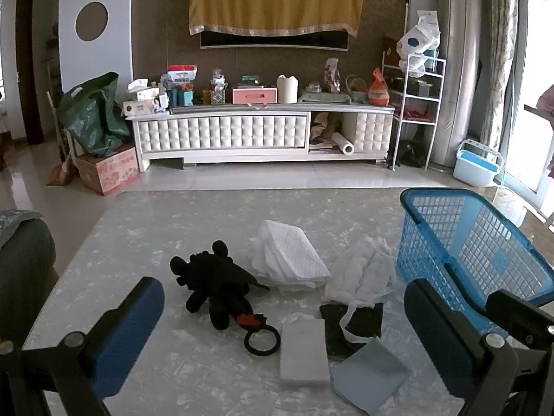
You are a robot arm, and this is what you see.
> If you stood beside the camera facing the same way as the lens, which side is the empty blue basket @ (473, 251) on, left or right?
Right
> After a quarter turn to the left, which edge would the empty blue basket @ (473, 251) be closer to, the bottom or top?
Top
